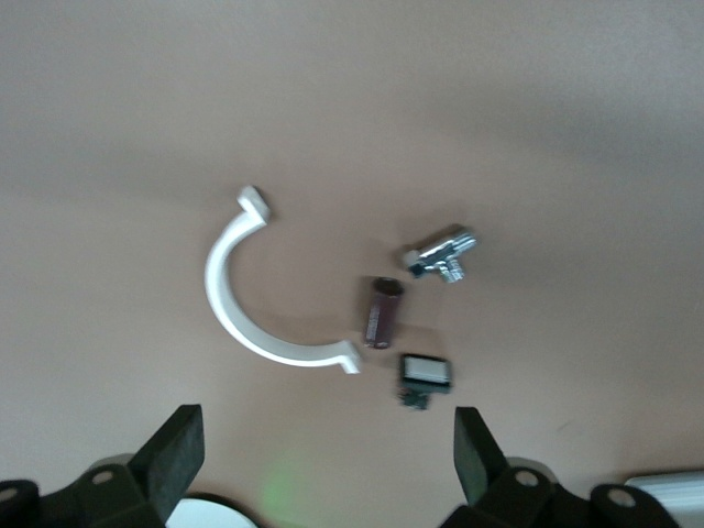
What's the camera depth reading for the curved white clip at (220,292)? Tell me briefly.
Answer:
38.9 cm or so.
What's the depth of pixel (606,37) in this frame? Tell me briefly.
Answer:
It's 28.5 cm away.
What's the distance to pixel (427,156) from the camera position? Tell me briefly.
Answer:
Around 33.1 cm.
